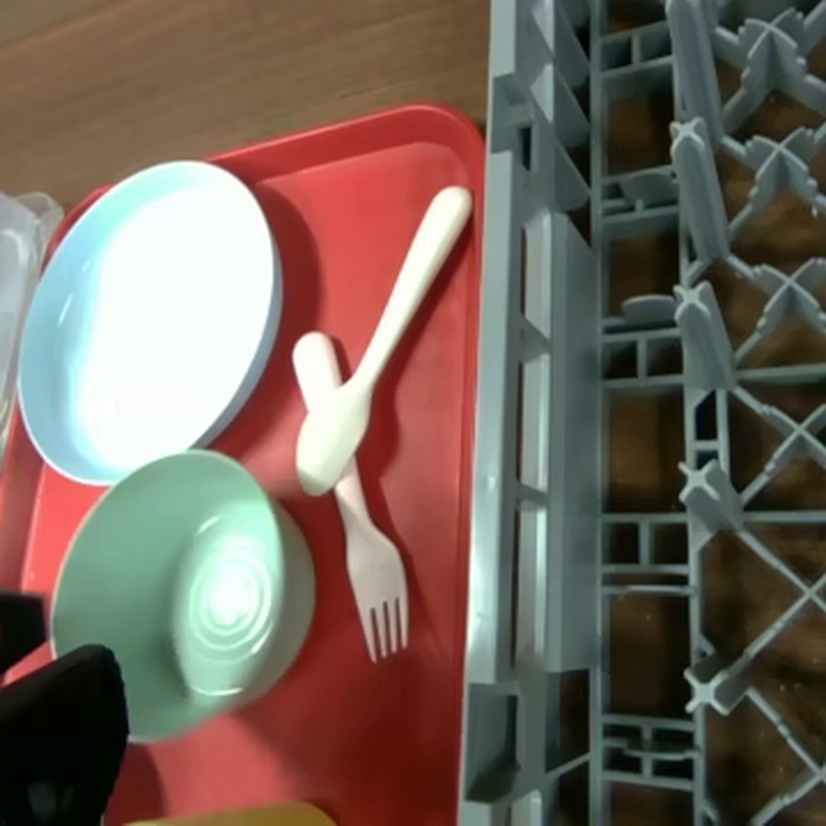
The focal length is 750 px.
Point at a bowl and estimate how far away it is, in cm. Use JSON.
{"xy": [157, 299], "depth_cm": 42.4}
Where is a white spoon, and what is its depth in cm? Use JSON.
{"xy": [336, 423], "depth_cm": 33.6}
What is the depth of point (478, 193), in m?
0.35
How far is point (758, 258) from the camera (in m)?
0.29
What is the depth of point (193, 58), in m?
0.47
